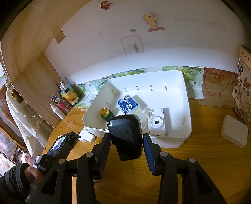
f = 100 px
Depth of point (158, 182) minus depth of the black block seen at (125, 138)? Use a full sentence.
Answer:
The distance from the camera to point (158, 182) minus the distance to the black block seen at (125, 138) comes out to 6.8cm.
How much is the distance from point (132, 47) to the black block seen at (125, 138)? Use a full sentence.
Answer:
The distance separating point (132, 47) and the black block seen at (125, 138) is roughly 29.7cm.
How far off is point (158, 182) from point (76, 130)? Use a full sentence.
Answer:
The vector from point (76, 130) to point (158, 182) has a length of 40.1cm.
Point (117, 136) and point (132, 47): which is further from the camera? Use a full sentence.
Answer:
Comparing how far point (117, 136) and point (132, 47) are from the camera, the farther is point (132, 47).
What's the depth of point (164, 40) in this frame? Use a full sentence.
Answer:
The range from the camera to point (164, 40) is 21.9cm.
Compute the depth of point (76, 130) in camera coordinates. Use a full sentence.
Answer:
From where the picture was taken, point (76, 130) is about 41.2cm away.
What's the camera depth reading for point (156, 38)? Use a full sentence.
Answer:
Point (156, 38) lies at roughly 22.5cm from the camera.
